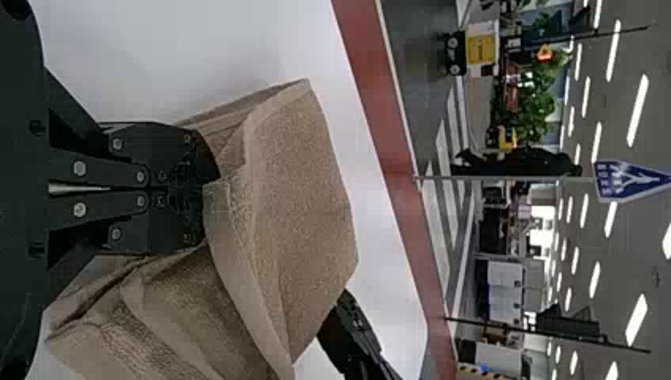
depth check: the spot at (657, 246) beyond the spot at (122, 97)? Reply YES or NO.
YES
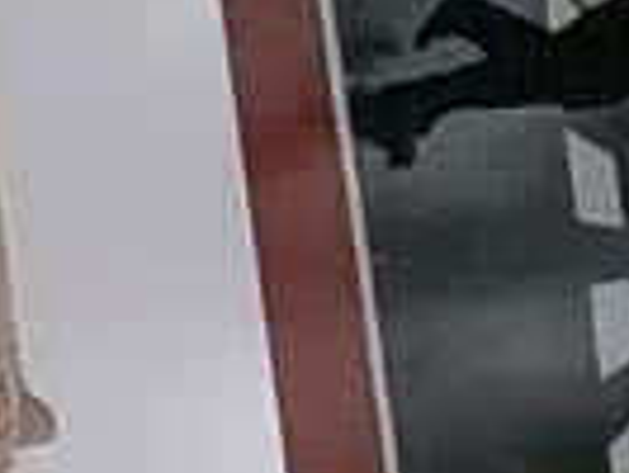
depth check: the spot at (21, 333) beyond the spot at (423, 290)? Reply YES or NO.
NO
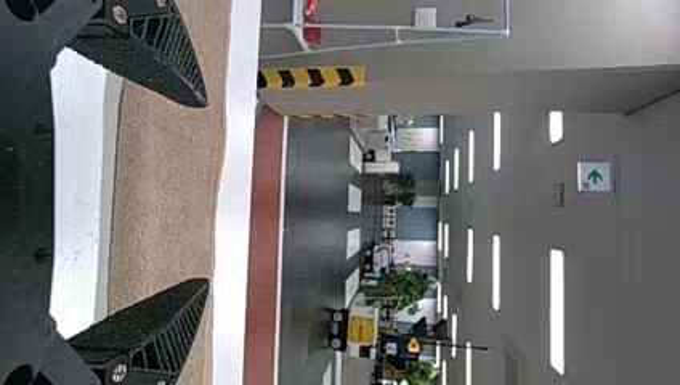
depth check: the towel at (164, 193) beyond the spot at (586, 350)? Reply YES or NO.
NO
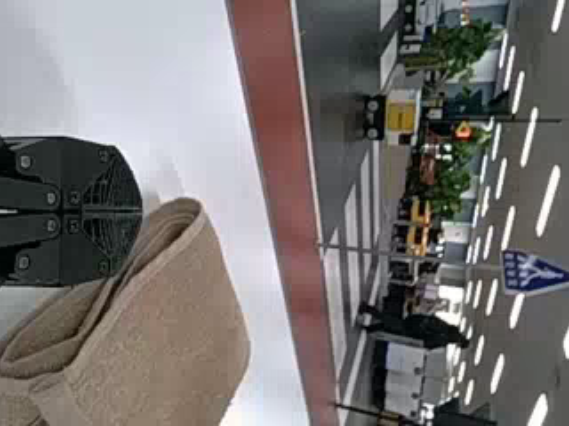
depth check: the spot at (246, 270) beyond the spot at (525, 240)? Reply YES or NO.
NO
